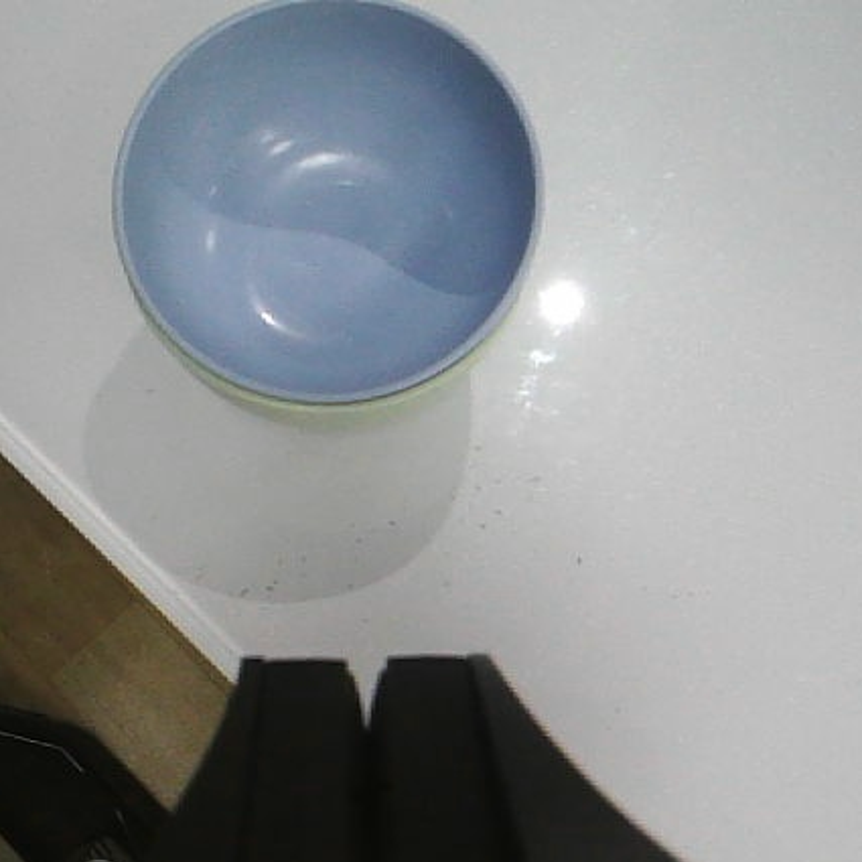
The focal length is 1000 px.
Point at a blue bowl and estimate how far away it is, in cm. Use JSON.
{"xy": [325, 167], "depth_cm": 37.1}
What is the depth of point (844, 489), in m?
0.356
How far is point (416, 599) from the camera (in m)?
0.343
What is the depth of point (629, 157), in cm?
41.0
